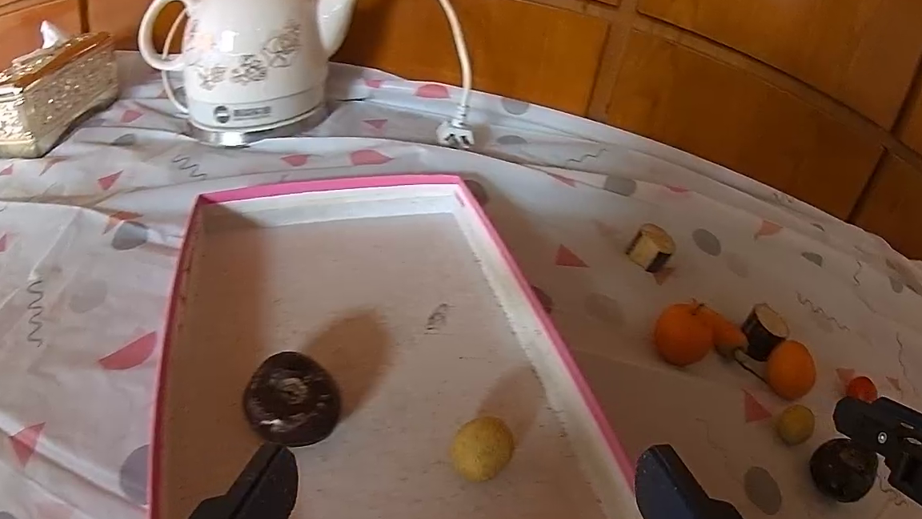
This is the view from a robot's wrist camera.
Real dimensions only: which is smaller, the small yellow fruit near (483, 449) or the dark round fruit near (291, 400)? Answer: The small yellow fruit
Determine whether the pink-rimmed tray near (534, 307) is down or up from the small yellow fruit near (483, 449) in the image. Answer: Up
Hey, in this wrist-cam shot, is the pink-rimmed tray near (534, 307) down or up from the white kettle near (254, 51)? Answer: Down
